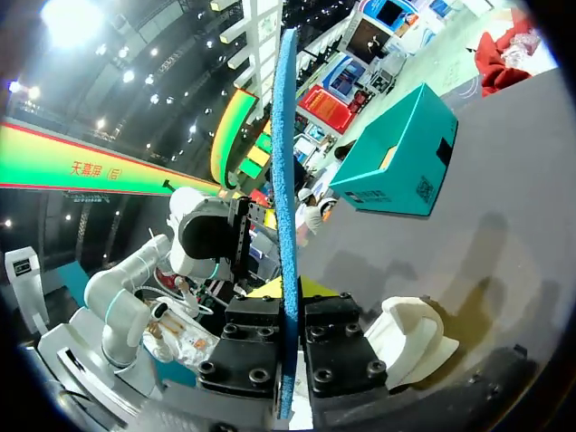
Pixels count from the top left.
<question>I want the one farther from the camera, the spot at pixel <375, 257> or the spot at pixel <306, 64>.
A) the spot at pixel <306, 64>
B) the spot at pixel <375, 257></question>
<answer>A</answer>
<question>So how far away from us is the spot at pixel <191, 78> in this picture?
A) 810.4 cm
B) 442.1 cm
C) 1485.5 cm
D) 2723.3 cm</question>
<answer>B</answer>
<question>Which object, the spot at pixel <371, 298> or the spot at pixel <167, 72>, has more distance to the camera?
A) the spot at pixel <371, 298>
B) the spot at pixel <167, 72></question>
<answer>B</answer>
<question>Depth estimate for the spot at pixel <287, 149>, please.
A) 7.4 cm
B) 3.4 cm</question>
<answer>A</answer>
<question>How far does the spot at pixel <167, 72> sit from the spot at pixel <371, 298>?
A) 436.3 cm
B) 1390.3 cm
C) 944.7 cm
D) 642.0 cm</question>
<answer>D</answer>
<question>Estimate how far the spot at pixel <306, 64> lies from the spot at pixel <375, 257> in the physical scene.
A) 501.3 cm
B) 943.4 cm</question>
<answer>B</answer>
